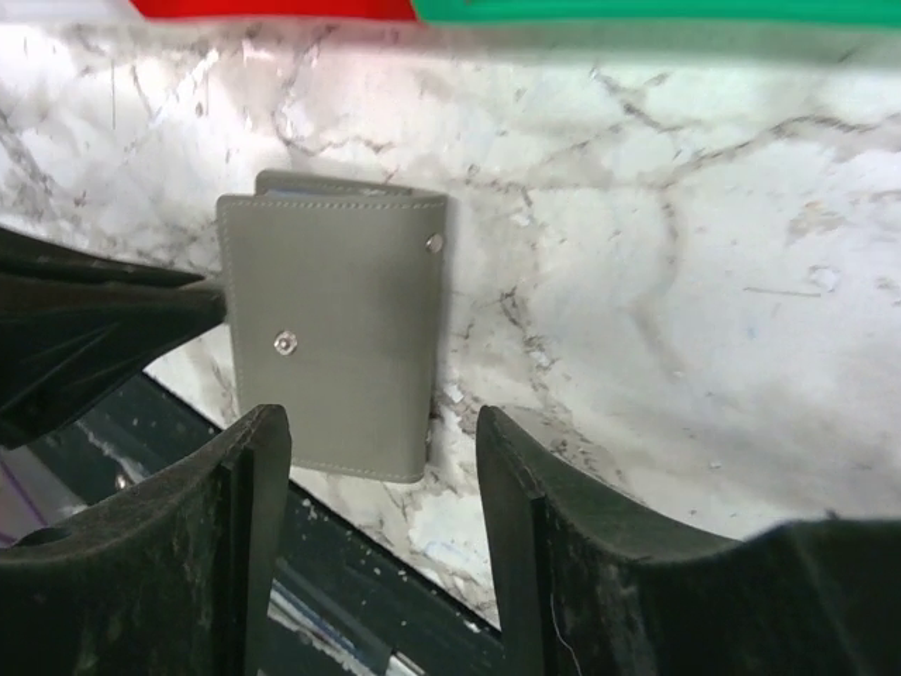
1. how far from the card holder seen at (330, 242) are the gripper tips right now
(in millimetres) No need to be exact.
The card holder is 76 millimeters away.
